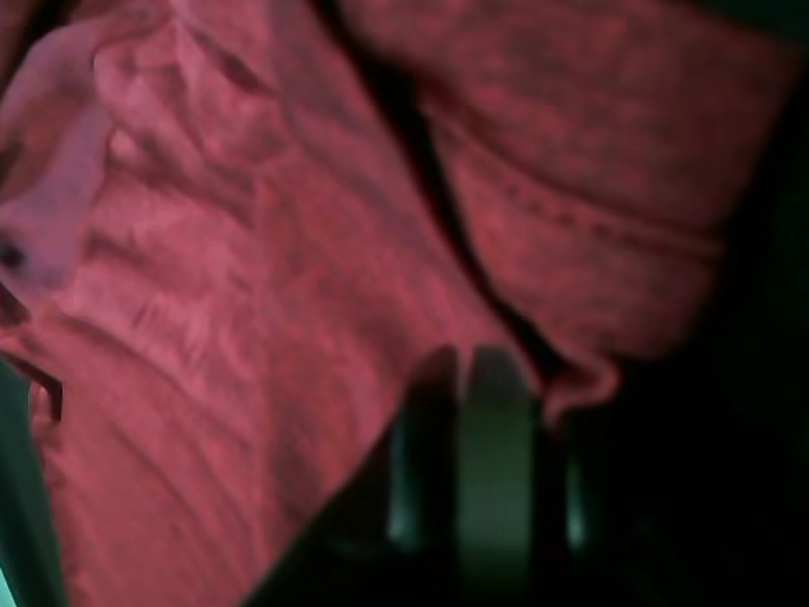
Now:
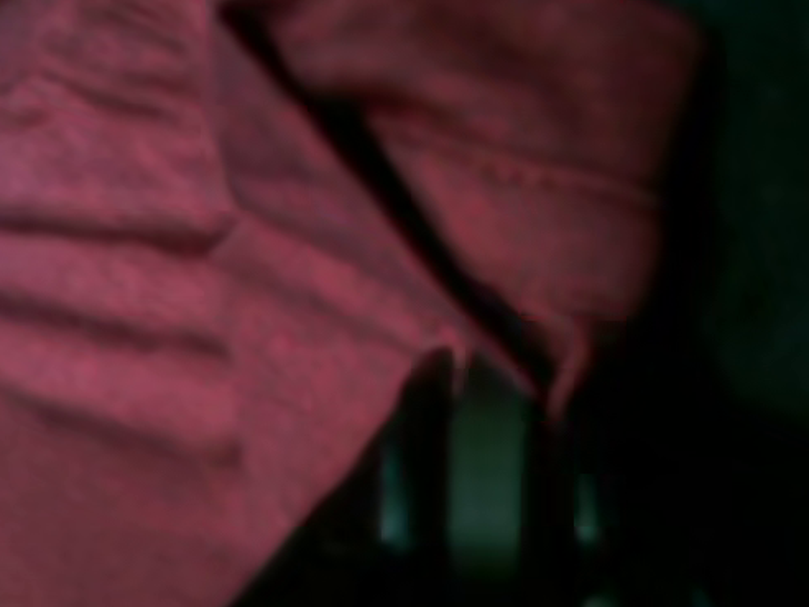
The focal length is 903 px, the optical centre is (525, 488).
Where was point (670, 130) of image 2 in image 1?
moved
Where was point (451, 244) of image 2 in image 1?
moved
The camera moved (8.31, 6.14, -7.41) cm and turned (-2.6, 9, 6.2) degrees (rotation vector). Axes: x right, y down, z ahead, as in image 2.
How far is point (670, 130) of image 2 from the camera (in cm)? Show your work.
Match in image 1: it moved, so can't triangulate
Depth by eye ≈ 10.3 cm
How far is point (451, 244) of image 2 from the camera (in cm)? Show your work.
Match in image 1: it moved, so can't triangulate
Depth by eye ≈ 11.8 cm
